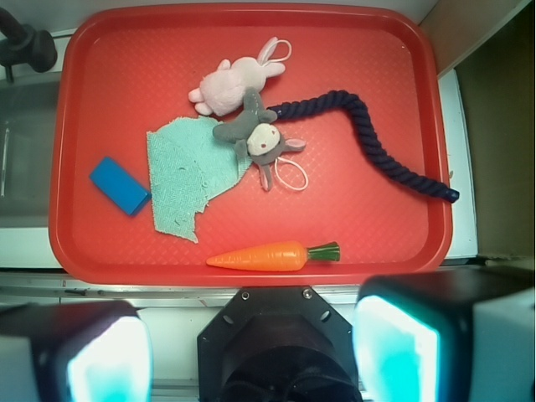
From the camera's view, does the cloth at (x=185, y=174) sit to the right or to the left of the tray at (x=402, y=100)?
left
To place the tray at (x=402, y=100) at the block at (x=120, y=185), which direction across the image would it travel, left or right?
left
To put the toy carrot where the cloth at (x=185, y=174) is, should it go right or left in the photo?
left
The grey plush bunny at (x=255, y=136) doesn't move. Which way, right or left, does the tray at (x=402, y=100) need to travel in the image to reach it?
left
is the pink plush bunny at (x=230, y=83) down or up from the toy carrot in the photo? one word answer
up
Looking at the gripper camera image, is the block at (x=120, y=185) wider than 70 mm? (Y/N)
N
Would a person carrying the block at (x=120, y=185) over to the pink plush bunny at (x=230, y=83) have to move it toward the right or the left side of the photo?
right
